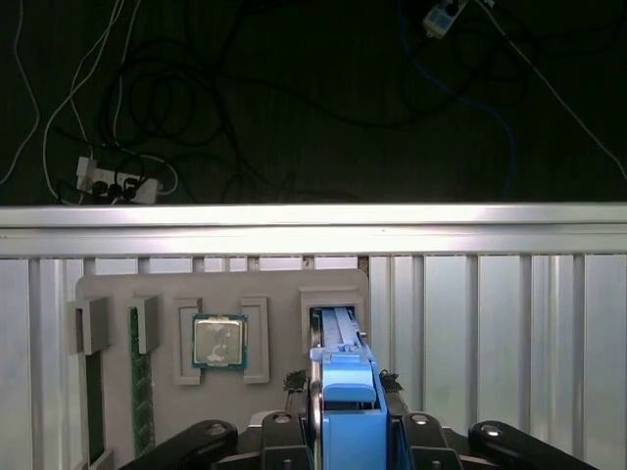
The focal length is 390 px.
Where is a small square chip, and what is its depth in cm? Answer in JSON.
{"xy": [217, 340], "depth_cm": 25.9}
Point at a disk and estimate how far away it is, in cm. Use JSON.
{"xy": [348, 392], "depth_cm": 12.4}
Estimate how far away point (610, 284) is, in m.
0.28
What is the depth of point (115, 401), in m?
0.27
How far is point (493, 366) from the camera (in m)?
0.28
